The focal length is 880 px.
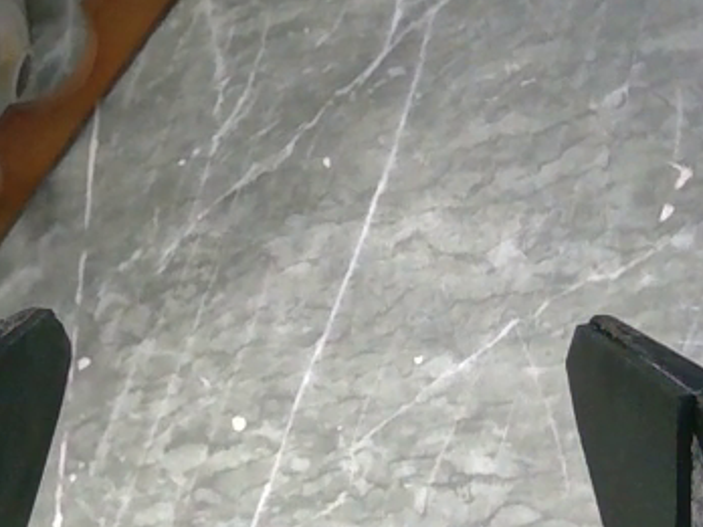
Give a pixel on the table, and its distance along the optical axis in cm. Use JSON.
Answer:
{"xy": [320, 348], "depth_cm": 40.3}

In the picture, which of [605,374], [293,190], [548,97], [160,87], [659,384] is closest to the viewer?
[659,384]

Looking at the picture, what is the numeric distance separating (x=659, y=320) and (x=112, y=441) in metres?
0.280

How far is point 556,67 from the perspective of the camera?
1.216 ft

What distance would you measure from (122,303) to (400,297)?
0.551 feet

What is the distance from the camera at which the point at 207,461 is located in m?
0.423

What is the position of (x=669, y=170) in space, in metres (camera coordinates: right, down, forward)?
(0.123, -0.036, 0.338)

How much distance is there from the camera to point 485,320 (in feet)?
1.199

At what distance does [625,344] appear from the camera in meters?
0.123

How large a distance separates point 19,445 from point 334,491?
27.0 cm

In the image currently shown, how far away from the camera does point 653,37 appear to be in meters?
0.351

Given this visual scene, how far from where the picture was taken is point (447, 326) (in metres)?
0.374

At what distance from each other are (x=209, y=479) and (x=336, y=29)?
8.99 inches

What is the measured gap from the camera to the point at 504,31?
38.7 centimetres

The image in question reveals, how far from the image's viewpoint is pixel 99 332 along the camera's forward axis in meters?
0.477

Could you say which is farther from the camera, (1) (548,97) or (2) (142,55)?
(2) (142,55)

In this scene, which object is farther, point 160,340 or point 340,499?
point 160,340

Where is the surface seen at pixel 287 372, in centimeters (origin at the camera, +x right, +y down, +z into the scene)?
(-3.0, 5.0, 41.0)
